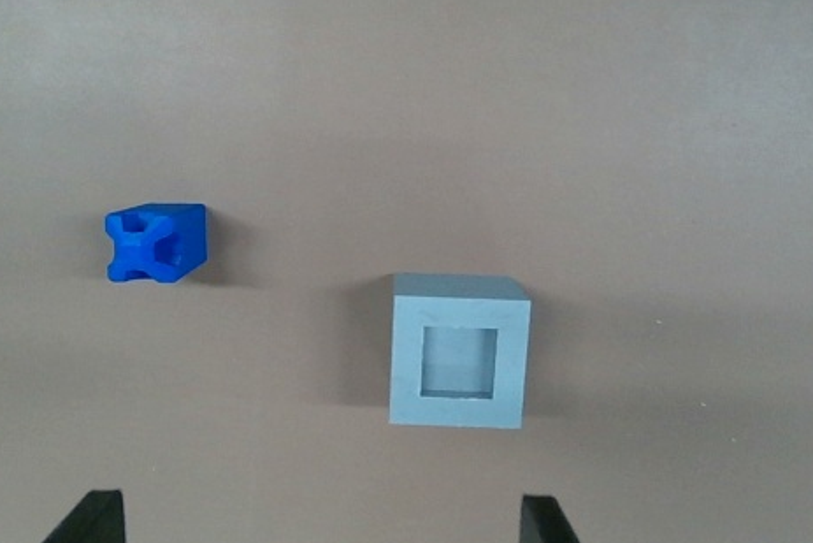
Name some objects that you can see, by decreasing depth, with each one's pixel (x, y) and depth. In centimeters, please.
1. blue plastic block: [459, 343]; 46.7 cm
2. blue plastic block: [162, 243]; 44.7 cm

